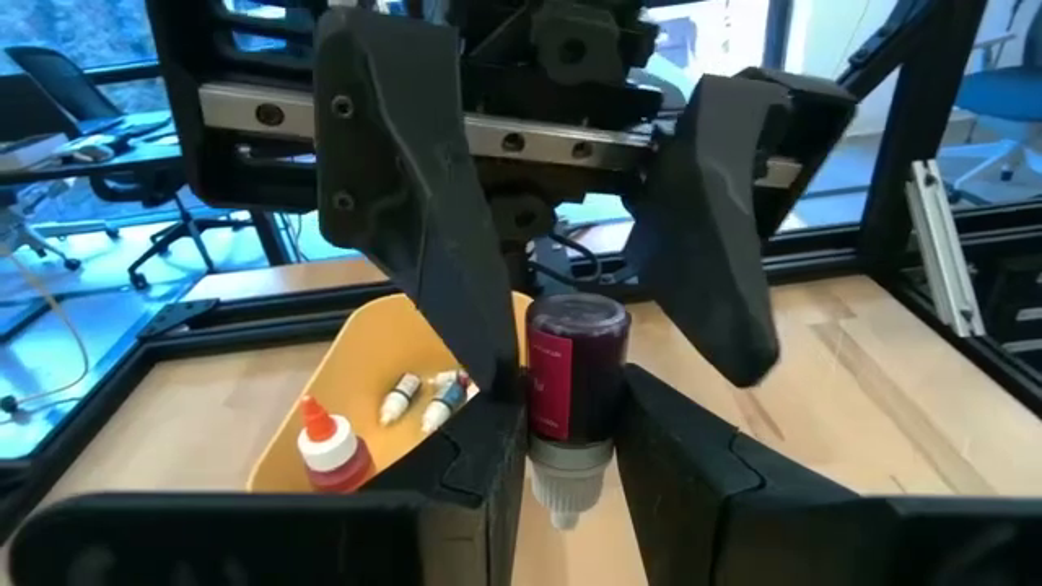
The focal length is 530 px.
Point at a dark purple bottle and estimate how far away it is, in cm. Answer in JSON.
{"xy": [577, 319], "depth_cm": 8.7}
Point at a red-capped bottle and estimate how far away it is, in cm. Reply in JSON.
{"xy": [334, 450], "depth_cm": 26.9}
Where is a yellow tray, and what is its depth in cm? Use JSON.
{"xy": [388, 344], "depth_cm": 43.2}
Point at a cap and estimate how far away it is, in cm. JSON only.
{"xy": [570, 466], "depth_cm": 9.1}
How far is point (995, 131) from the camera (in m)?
2.38
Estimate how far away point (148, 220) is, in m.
2.83
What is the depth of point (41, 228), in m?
2.79
